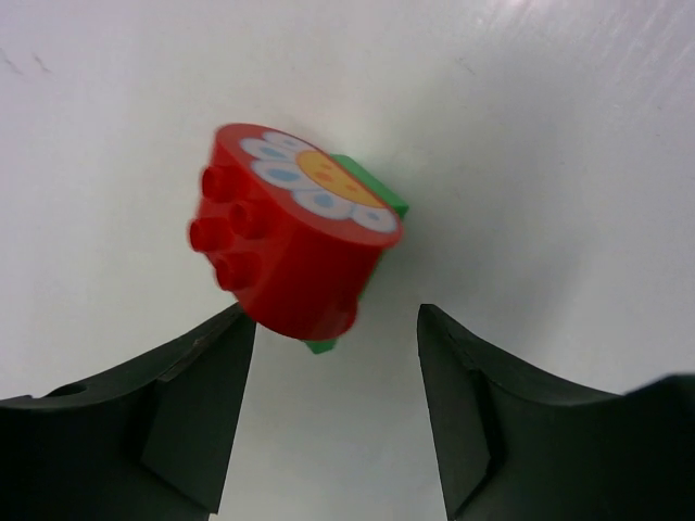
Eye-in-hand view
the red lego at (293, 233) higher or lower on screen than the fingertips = Higher.
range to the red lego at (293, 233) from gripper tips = 6.4 cm.
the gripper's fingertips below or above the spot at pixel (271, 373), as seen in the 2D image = Above.
